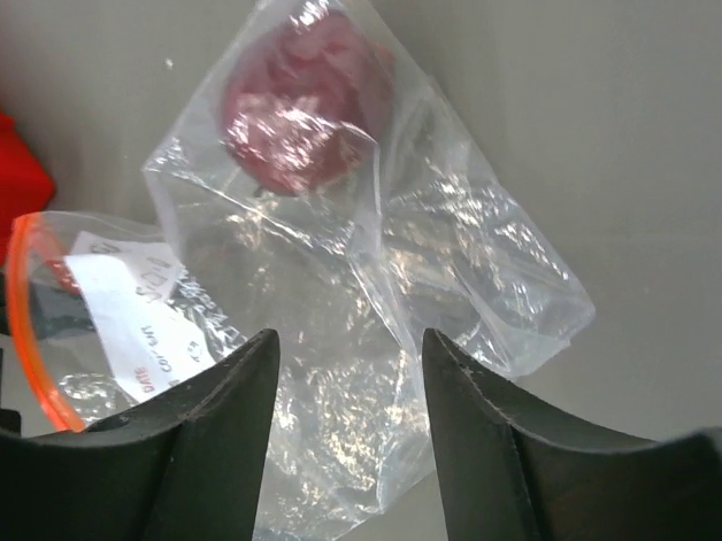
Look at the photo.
Which lies at the greater depth: the bag at column 338, row 272 or point column 141, row 67? Tell me briefly.
The farther one is point column 141, row 67.
How much is the distance from the bag at column 338, row 272 to point column 219, row 221, in inches? Tell me briefly.
Estimated: 3.4 inches.
How long would a straight line from point column 627, row 315 to point column 46, row 381 be, in inches? Tell me briefly.
Around 10.6 inches.
How much distance lies between point column 30, row 33 and point column 273, row 174, point to point, in inches? Tell me briefly.
My estimate is 10.7 inches.
